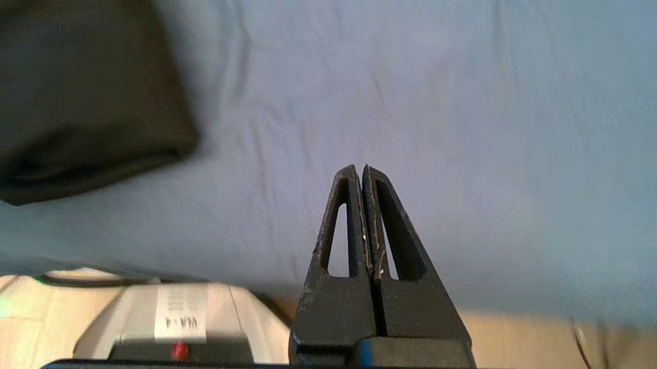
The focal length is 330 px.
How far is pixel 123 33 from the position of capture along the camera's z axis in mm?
352

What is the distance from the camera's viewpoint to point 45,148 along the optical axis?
1.071 ft

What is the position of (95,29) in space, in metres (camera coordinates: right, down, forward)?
(-0.256, -0.169, 0.356)

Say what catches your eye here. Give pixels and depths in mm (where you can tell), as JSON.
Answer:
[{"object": "bare sheet", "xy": [462, 128]}, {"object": "hoodie", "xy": [87, 92], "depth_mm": 334}]

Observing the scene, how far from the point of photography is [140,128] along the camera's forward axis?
0.32m

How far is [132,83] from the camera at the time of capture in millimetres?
333

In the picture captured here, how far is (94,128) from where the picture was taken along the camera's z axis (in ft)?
1.06

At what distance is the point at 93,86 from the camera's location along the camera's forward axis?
336 mm

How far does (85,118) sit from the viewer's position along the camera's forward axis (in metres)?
0.33

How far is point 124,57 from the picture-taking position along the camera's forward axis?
0.34 metres
